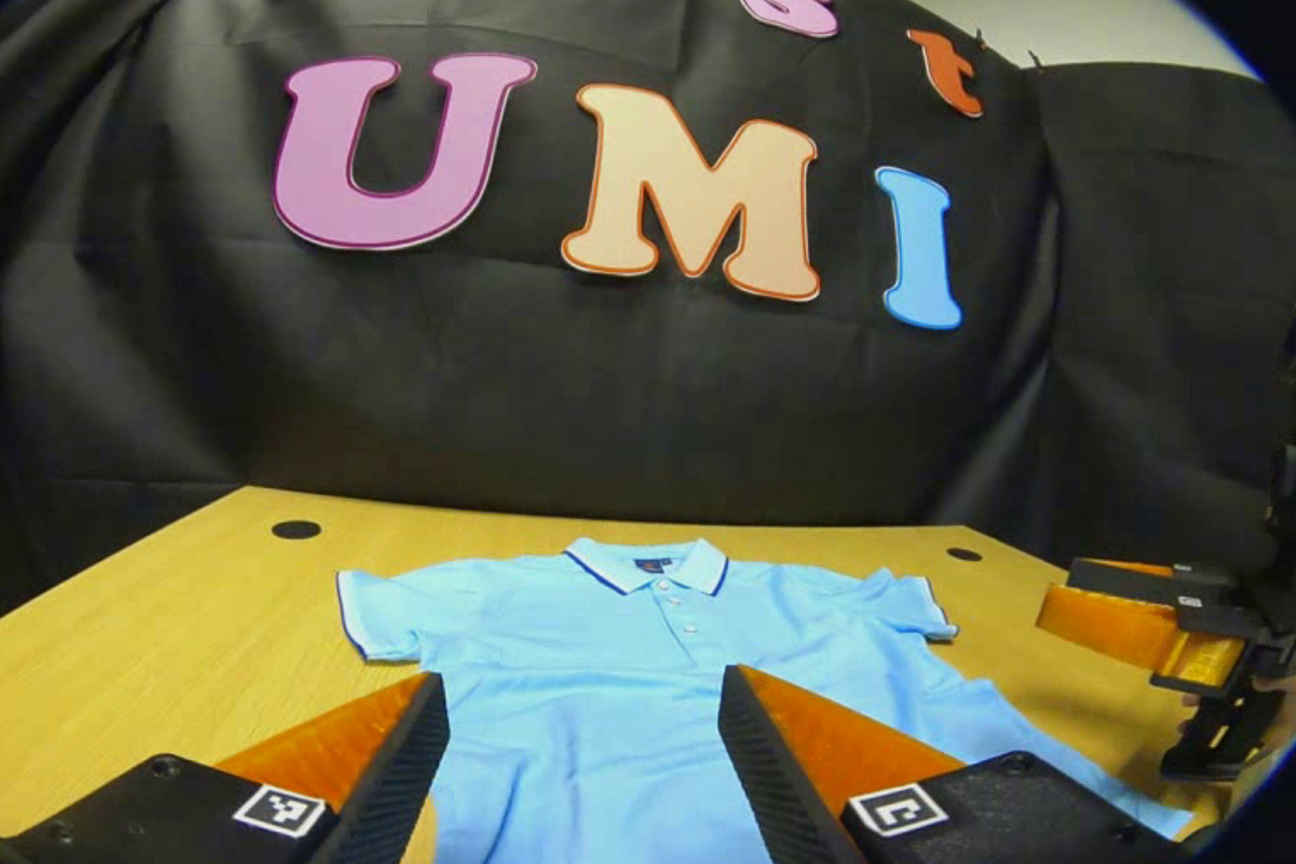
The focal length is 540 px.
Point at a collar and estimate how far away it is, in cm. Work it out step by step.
Location: (609, 560)
Edges: (580, 565), (726, 567)
Size in the image = √((726 - 580)² + (567 - 565)²) = 146 px
Actual size ≈ 14.0 cm
Depth = focal length · actual size / size in the image = 540 · 14.0 / 146 = 51.8 cm
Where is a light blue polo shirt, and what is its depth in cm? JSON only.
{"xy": [631, 841], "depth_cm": 17.2}
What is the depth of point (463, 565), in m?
0.465
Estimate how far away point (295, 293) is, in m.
0.546
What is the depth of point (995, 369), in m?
0.661
